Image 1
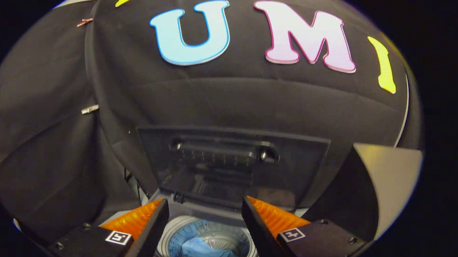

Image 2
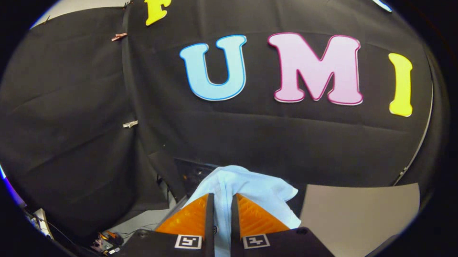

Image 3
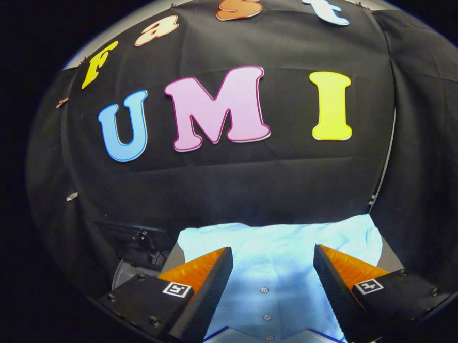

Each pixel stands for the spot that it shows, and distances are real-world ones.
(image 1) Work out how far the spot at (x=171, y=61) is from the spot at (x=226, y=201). About 21.9 inches.
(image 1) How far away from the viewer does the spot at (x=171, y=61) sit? About 19.4 inches.
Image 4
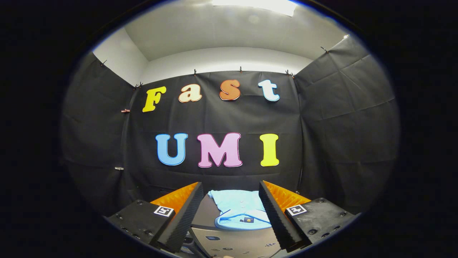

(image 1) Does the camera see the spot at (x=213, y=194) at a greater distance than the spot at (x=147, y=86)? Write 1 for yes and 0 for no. 0
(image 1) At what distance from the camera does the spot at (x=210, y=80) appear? About 20.1 inches.
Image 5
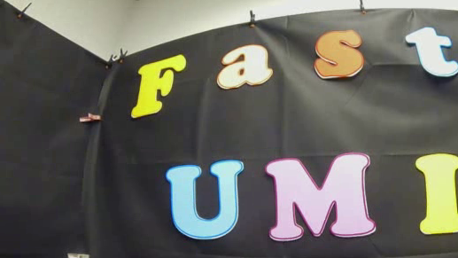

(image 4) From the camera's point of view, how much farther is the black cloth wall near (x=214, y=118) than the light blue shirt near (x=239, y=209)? About 23.7 inches.
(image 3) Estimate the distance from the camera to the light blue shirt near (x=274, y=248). About 8.7 inches.
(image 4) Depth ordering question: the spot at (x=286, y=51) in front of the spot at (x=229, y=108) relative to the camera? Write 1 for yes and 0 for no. 0
